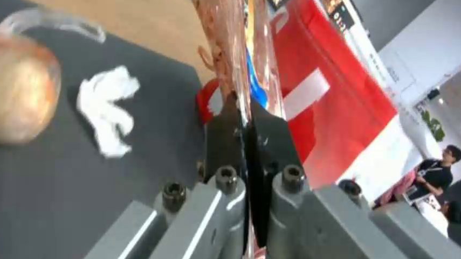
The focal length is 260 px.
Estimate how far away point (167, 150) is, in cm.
43.2
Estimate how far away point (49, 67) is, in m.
0.27
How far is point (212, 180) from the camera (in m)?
0.10
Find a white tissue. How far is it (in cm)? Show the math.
Location: (108, 86)
Edge pixels: (100, 151), (111, 70)
Apparent size = sqrt((111 - 100)^2 + (151 - 70)^2) = 82 px
Actual size: about 12.1 cm
Depth = focal length * actual size / apparent size = 260 * 12.1 / 82 = 38.4 cm
